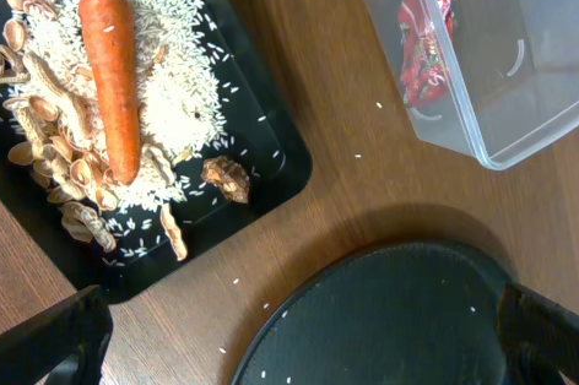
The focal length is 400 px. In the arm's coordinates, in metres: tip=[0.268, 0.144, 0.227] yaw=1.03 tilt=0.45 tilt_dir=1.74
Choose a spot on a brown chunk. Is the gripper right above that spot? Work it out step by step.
Brown chunk: pixel (227, 177)
Spot straight below the gripper: (202, 160)
Gap right in the picture ≈ 0.017 m
Gap up in the picture ≈ -0.012 m
Picture right, in the arm's axes = (cos(yaw), sin(yaw)) = (cos(1.03), sin(1.03)) = (0.515, 0.857)
Picture up, in the arm's axes = (-sin(yaw), cos(yaw)) = (-0.857, 0.515)
Move = gap right × picture right + gap up × picture up = 0.017 × (0.515, 0.857) + (-0.012) × (-0.857, 0.515) = (0.019, 0.008) m
Goal = tip + move = (0.268, 0.144) + (0.019, 0.008) = (0.287, 0.152) m
Distance to move = √(0.019² + 0.008²) = 0.021 m
Lined up (within 0.02 m)? 0.021 ≥ 0.02, so no
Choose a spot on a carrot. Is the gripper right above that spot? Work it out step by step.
Carrot: pixel (117, 72)
Spot straight below the gripper: (202, 160)
Gap right in the picture ≈ -0.055 m
Gap up in the picture ≈ 0.065 m
Picture right, in the arm's axes = (cos(yaw), sin(yaw)) = (cos(1.03), sin(1.03)) = (0.515, 0.857)
Picture up, in the arm's axes = (-sin(yaw), cos(yaw)) = (-0.857, 0.515)
Move = gap right × picture right + gap up × picture up = -0.055 × (0.515, 0.857) + 0.065 × (-0.857, 0.515) = (-0.084, -0.014) m
Goal = tip + move = (0.268, 0.144) + (-0.084, -0.014) = (0.184, 0.130) m
Distance to move = √((-0.084)² + (-0.014)²) = 0.085 m
Lined up (within 0.02 m)? 0.085 ≥ 0.02, so no
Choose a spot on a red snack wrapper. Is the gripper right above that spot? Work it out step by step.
Red snack wrapper: pixel (418, 17)
Spot straight below the gripper: (202, 160)
Gap right in the picture ≈ 0.137 m
Gap up in the picture ≈ 0.103 m
Picture right, in the arm's axes = (cos(yaw), sin(yaw)) = (cos(1.03), sin(1.03)) = (0.515, 0.857)
Picture up, in the arm's axes = (-sin(yaw), cos(yaw)) = (-0.857, 0.515)
Move = gap right × picture right + gap up × picture up = 0.137 × (0.515, 0.857) + 0.103 × (-0.857, 0.515) = (-0.018, 0.170) m
Goal = tip + move = (0.268, 0.144) + (-0.018, 0.170) = (0.250, 0.314) m
Distance to move = √((-0.018)² + 0.170²) = 0.171 m
Lined up (within 0.02 m)? 0.171 ≥ 0.02, so no
